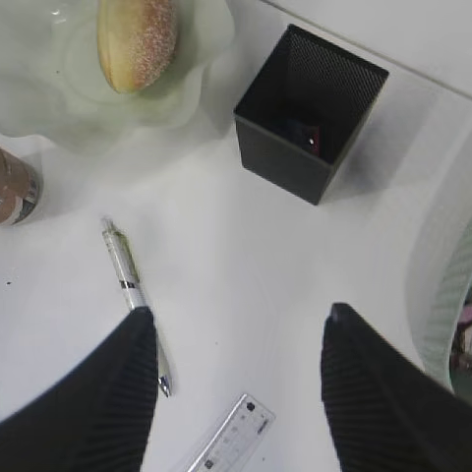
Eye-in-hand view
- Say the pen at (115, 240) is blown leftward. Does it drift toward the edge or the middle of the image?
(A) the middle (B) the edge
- B
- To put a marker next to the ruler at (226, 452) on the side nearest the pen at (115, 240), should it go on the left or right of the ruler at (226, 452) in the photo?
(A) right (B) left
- B
